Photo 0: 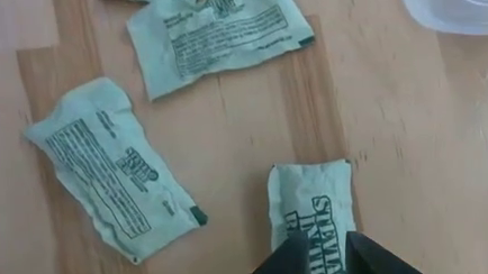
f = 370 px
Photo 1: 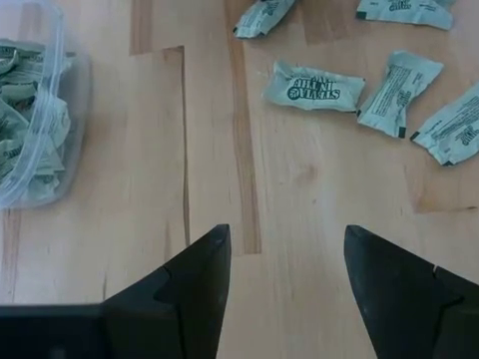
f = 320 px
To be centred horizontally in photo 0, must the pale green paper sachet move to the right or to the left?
right
